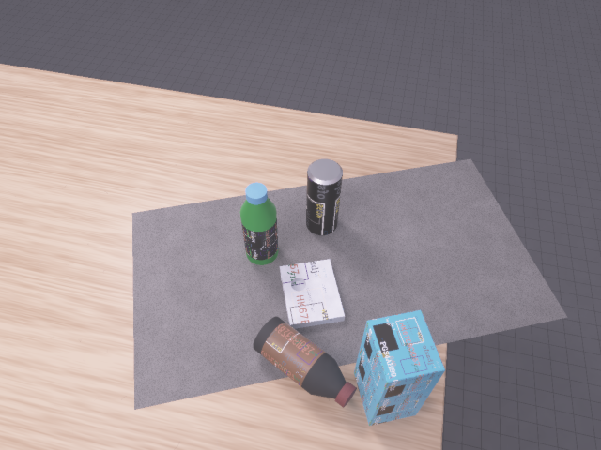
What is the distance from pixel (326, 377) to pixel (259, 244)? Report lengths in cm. 22
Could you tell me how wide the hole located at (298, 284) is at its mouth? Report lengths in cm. 2
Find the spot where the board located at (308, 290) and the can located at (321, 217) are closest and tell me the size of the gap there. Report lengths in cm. 5
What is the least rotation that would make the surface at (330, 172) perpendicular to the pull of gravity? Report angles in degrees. 0
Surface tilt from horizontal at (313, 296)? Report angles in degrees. 0
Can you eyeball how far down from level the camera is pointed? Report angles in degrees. 52
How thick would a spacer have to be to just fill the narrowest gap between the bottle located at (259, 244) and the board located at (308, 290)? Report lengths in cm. 2
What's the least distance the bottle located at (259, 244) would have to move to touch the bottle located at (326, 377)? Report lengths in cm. 11
